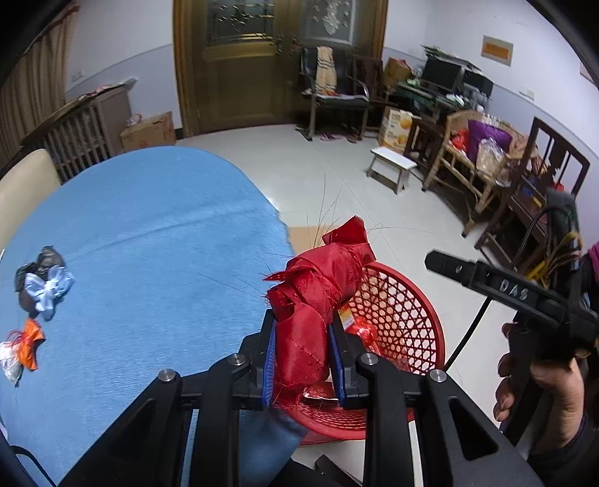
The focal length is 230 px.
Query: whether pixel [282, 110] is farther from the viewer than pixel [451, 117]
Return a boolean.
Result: True
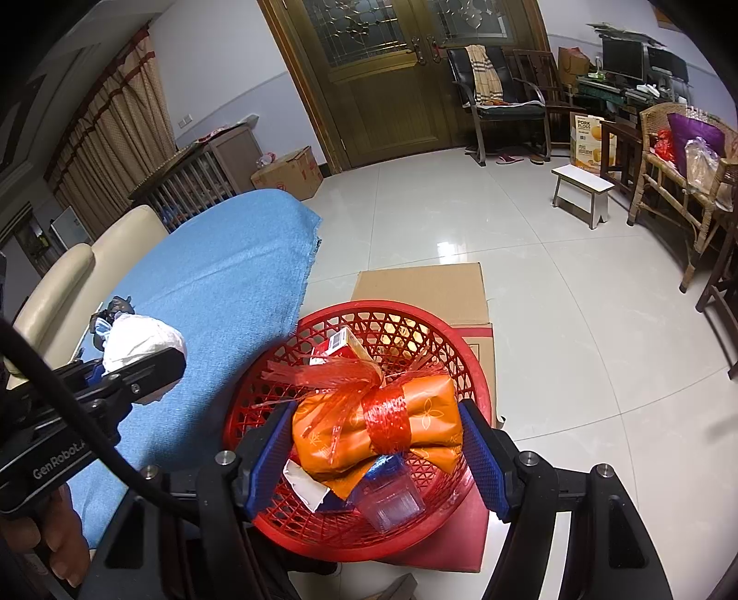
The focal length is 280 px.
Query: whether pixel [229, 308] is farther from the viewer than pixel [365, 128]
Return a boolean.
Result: False
